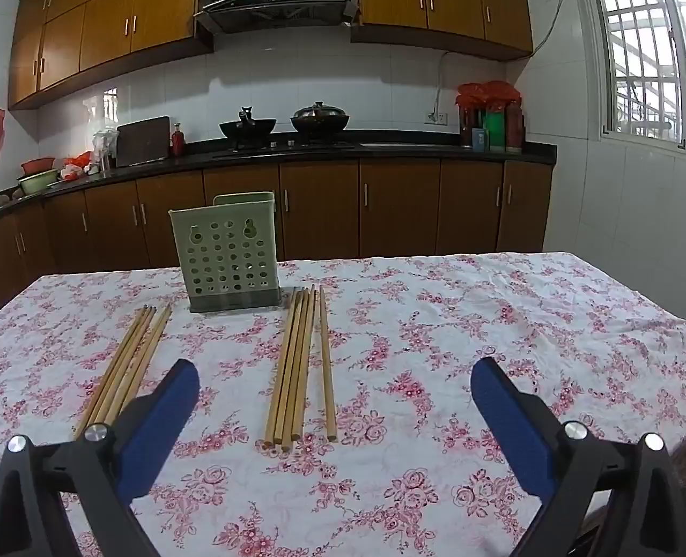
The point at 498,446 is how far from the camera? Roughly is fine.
Roughly 222 mm
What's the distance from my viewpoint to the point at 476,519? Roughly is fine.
Roughly 166 mm
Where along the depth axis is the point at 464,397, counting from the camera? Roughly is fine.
Roughly 275 mm
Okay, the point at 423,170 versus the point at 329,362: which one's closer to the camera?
The point at 329,362
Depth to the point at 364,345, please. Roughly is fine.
Roughly 358 mm
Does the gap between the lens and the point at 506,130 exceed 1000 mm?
Yes
